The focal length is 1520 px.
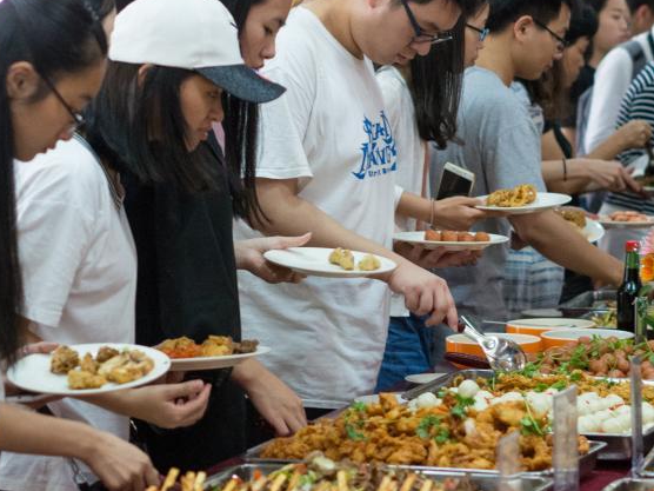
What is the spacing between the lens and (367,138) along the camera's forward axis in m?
2.76

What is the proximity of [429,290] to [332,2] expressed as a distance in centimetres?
62

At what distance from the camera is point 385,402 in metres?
2.31

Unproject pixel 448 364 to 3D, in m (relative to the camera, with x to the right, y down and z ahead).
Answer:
(0.24, 0.24, 3.02)

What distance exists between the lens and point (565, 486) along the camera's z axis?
6.08 feet

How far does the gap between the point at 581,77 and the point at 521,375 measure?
11.5 ft

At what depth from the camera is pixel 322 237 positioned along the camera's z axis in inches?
104

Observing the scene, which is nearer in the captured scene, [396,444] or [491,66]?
[396,444]

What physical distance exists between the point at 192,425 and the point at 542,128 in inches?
92.8

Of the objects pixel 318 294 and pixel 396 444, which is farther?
pixel 318 294

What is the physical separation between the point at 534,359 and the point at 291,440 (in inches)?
33.7

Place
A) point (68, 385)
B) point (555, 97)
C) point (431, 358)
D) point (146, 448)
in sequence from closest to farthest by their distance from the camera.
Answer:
point (68, 385) → point (146, 448) → point (431, 358) → point (555, 97)

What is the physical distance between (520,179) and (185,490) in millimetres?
1787

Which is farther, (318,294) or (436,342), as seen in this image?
(436,342)

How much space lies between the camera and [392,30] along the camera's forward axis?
2.70 metres

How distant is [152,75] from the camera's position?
2.14 metres

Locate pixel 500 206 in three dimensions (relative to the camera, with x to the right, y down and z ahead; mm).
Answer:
(370, -83, 3243)

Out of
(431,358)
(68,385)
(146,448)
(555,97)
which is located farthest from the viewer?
(555,97)

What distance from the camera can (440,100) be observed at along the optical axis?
3.15 meters

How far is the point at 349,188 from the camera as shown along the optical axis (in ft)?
9.04

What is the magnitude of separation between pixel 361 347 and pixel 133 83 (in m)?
0.76

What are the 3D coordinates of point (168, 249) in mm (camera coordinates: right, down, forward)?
(-228, 5, 2202)

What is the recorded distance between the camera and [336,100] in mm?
2719
